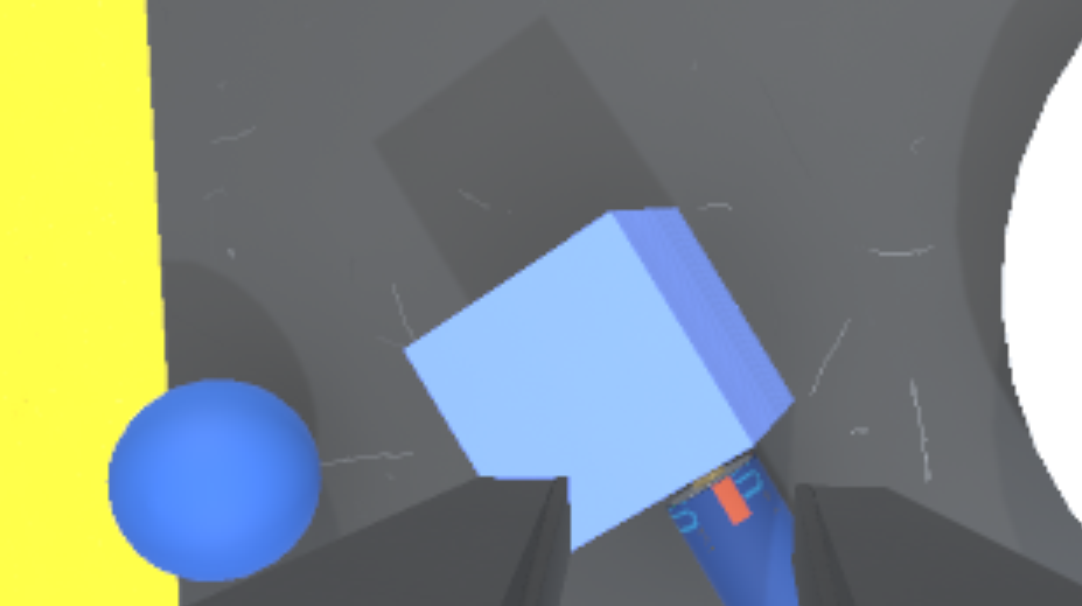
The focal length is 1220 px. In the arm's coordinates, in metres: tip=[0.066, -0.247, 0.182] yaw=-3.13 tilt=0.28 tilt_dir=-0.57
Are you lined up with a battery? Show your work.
Battery: at (751, 572)
Where the gripper would land: (848, 338)
Error right in the picture ≈ -0.014 m
Error up in the picture ≈ -0.043 m
Picture right, in the arm's axes = (cos(yaw), sin(yaw)) = (cos(-3.13), sin(-3.13)) = (-1.000, -0.012)
Picture up, in the arm's axes = (-sin(yaw), cos(yaw)) = (0.012, -1.000)
Move = error right · picture right + error up · picture up = -0.014 · (-1.000, -0.012) + (-0.043) · (0.012, -1.000) = (0.013, 0.043) m
New position = tip + move = (0.066, -0.247) + (0.013, 0.043) = (0.079, -0.204) m
Length of the move = √(0.013² + 0.043²) = 0.045 m
Lined up (within 0.02 m)? 0.045 ≥ 0.02, so no
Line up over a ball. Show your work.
Ball: at (215, 481)
Where the gripper would land: (848, 338)
Error right in the picture ≈ -0.119 m
Error up in the picture ≈ -0.031 m
Picture right, in the arm's axes = (cos(yaw), sin(yaw)) = (cos(-3.13), sin(-3.13)) = (-1.000, -0.012)
Picture up, in the arm's axes = (-sin(yaw), cos(yaw)) = (0.012, -1.000)
Move = error right · picture right + error up · picture up = -0.119 · (-1.000, -0.012) + (-0.031) · (0.012, -1.000) = (0.119, 0.032) m
New position = tip + move = (0.066, -0.247) + (0.119, 0.032) = (0.185, -0.215) m
Length of the move = √(0.119² + 0.032²) = 0.123 m
Lined up before moving (within 0.02 m)? 0.123 ≥ 0.02, so no
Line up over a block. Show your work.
Block: at (604, 369)
Where the gripper would land: (848, 338)
Error right in the picture ≈ -0.037 m
Error up in the picture ≈ -0.002 m
Picture right, in the arm's axes = (cos(yaw), sin(yaw)) = (cos(-3.13), sin(-3.13)) = (-1.000, -0.012)
Picture up, in the arm's axes = (-sin(yaw), cos(yaw)) = (0.012, -1.000)
Move = error right · picture right + error up · picture up = -0.037 · (-1.000, -0.012) + (-0.002) · (0.012, -1.000) = (0.037, 0.002) m
New position = tip + move = (0.066, -0.247) + (0.037, 0.002) = (0.103, -0.245) m
Length of the move = √(0.037² + 0.002²) = 0.037 m
Lined up before moving (within 0.02 m)? 0.037 ≥ 0.02, so no
